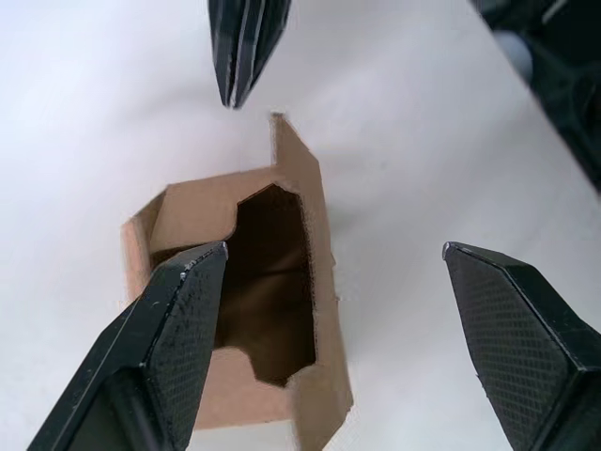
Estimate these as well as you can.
depth of point x=254, y=20
No need to be exact. Tell me briefly. About 143 mm from the camera.
depth of point x=174, y=365
No need to be exact. Tell me briefly. About 65 mm from the camera.
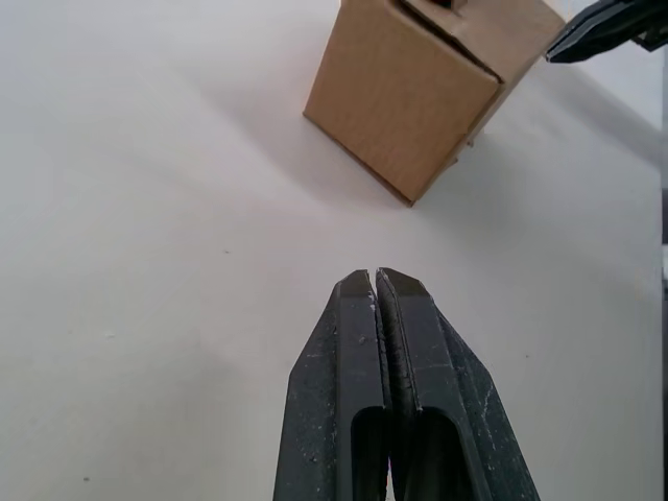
depth of point x=326, y=145
No need to be exact. Tell me briefly. About 209 mm from the camera.
depth of point x=343, y=315
No need to be exact. Tell me briefly. About 73 mm from the camera.
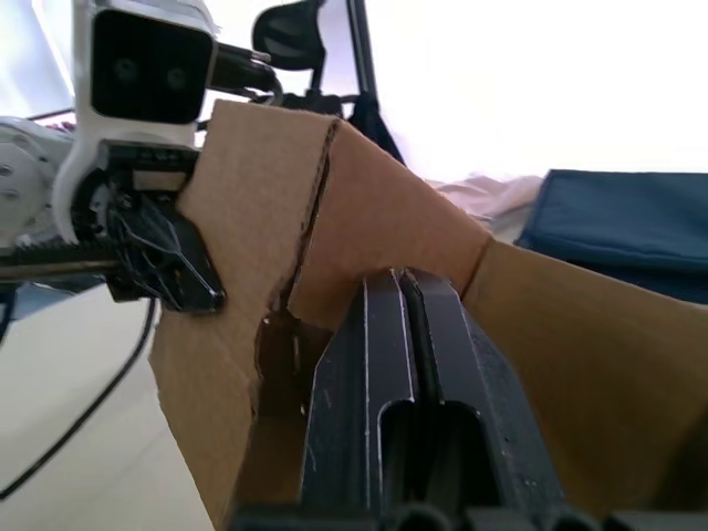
depth of point x=59, y=204
No need to be exact. Tell me briefly. About 175 mm from the camera.
depth of point x=219, y=59
No need to be exact. Tell me briefly. About 197 mm from the camera.
